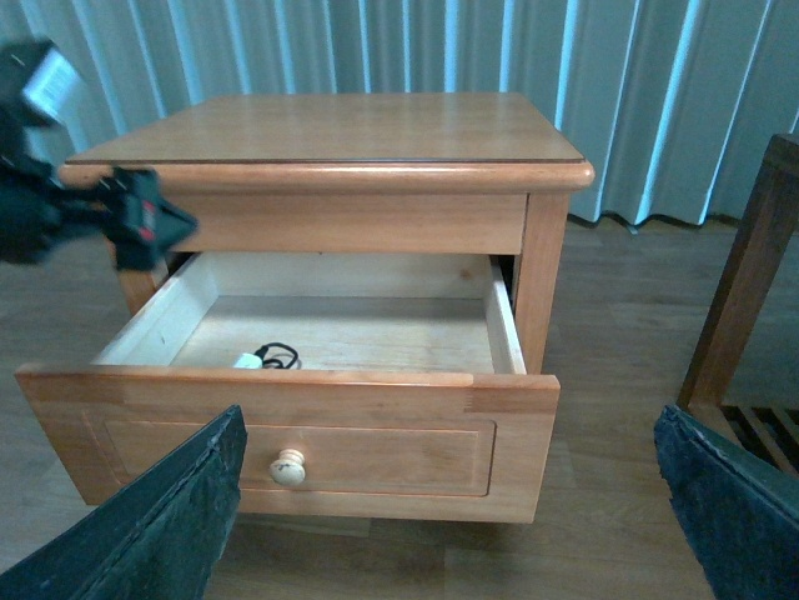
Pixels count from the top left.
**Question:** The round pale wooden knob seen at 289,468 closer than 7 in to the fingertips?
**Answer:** no

